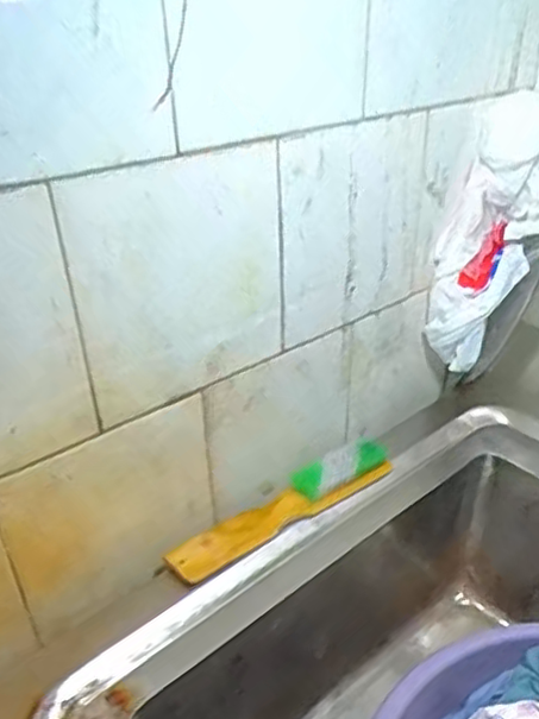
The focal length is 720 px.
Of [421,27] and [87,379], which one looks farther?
[421,27]

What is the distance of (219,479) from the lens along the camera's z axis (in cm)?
55.9

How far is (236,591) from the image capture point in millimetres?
515

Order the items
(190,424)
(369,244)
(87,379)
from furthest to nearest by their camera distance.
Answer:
(369,244), (190,424), (87,379)

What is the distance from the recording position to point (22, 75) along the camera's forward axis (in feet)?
1.20

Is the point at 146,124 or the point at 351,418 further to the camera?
the point at 351,418

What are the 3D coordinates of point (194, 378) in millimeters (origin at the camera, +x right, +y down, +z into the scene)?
(-47, 18, 509)

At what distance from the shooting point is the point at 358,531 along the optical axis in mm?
567

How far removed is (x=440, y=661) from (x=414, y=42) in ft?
1.49

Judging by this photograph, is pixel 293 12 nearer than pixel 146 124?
No

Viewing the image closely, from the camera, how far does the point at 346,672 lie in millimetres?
636

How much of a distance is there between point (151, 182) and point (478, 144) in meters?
0.31

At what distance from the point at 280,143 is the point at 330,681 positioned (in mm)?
448

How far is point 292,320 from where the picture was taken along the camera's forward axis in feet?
1.82

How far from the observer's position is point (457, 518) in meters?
0.69

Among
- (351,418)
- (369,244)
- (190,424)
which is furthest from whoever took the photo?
(351,418)

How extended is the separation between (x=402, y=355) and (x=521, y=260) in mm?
135

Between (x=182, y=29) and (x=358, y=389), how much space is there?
0.999 feet

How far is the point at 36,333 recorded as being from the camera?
0.42 m

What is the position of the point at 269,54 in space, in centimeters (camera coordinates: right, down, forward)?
(0.6, -19.3, 53.1)

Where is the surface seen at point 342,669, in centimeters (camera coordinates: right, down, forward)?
(6.5, 28.9, 63.0)

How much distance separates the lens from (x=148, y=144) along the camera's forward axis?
470mm

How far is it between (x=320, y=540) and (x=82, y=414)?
20.4 cm
